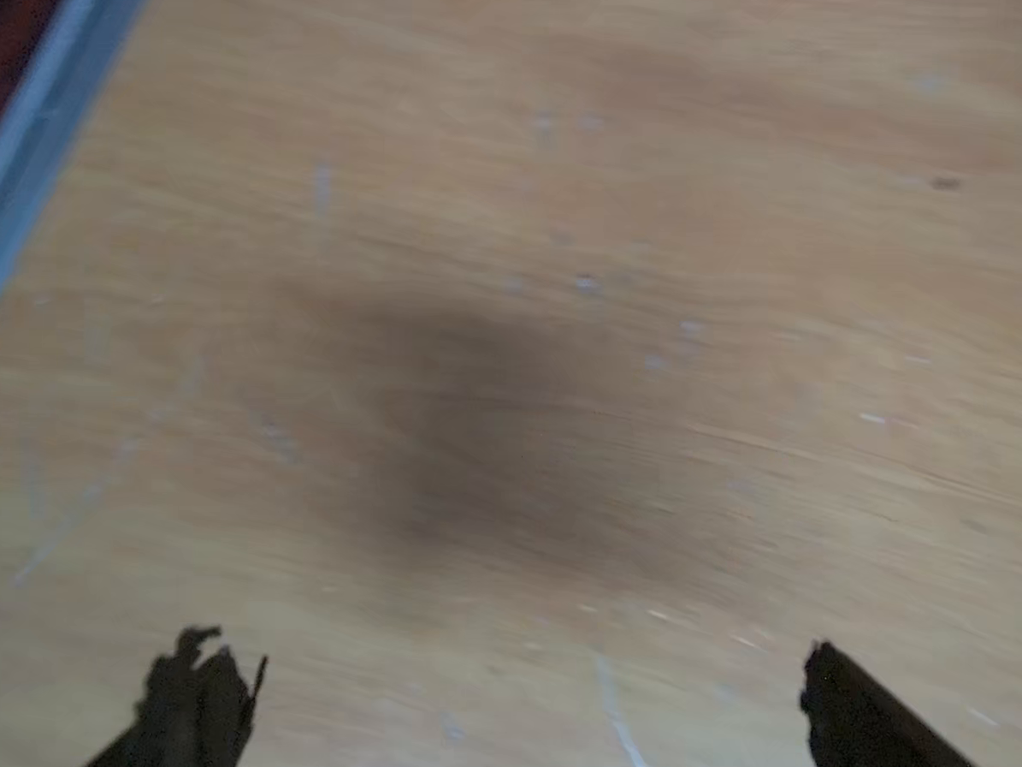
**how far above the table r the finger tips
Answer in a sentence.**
I'd estimate 83 mm.

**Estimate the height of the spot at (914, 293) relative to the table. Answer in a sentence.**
It's 0 mm up.

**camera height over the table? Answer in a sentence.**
It's 188 mm up.

